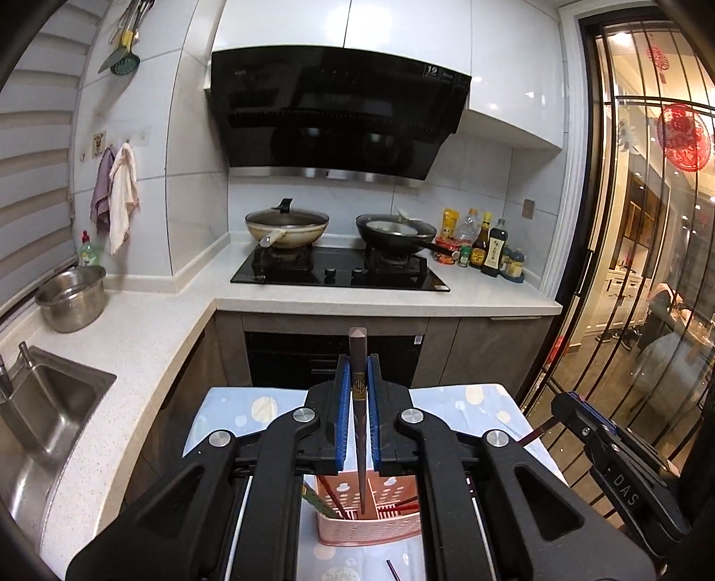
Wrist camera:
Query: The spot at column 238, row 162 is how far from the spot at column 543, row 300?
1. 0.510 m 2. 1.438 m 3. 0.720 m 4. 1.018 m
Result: 2
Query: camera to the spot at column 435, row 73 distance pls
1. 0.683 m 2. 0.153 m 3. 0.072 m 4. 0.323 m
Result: 1
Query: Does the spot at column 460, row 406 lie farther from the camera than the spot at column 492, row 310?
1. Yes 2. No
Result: 2
